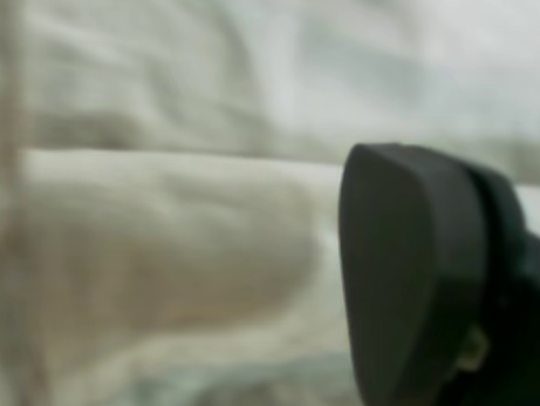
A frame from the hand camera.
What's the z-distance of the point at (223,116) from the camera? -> The point at (223,116) lies at roughly 14.5 cm from the camera.
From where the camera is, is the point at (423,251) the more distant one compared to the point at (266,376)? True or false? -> False
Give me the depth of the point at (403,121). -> The point at (403,121) is at a depth of 15.4 cm.
